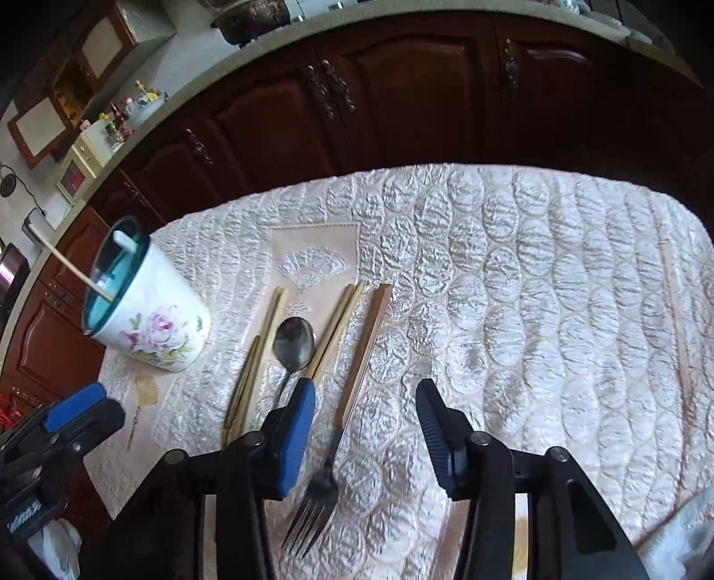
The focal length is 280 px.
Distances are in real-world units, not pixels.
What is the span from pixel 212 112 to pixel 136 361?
64.2 centimetres

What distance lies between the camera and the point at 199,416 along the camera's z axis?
20.8 cm

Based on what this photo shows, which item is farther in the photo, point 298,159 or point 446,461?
point 298,159

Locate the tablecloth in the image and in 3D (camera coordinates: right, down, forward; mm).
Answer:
(513, 285), at (113, -23, 179)

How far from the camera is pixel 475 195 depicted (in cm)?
18.9

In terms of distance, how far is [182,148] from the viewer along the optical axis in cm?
58.1

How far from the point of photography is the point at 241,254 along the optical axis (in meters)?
0.280

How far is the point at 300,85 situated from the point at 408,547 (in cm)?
76.8

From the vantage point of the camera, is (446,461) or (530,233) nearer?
(446,461)

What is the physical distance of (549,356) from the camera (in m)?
0.152

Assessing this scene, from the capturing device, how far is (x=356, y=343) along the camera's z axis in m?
0.202

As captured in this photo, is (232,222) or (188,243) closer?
(232,222)

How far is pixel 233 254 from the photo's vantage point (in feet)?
0.929

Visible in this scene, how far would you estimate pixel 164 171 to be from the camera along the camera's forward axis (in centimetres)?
64.5

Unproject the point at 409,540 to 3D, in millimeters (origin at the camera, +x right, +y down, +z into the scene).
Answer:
(29, 132, 120)

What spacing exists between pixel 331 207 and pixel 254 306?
0.119 meters

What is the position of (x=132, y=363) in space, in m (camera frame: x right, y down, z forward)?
(-0.316, 0.065, 0.283)

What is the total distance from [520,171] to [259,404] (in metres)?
0.286
